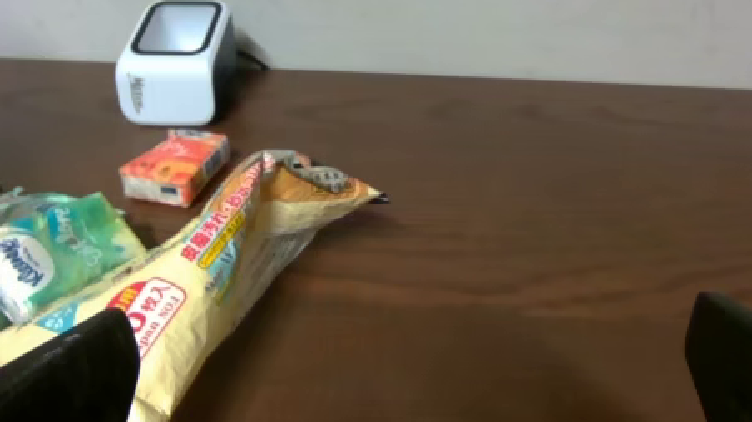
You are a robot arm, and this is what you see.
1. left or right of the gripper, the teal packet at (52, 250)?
Left
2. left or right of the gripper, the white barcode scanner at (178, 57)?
Left
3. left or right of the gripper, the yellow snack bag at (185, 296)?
Left
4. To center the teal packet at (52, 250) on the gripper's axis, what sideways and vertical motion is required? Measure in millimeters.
188mm left, 94mm down
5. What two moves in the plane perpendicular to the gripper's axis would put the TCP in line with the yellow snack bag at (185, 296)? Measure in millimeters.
94mm left, 81mm down
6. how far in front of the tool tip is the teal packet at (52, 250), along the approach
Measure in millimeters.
~167mm
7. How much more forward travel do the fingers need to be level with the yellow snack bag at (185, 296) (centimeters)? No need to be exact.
~11cm
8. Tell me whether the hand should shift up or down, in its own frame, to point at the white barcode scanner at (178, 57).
Down
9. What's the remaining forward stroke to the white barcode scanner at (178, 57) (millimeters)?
~395mm
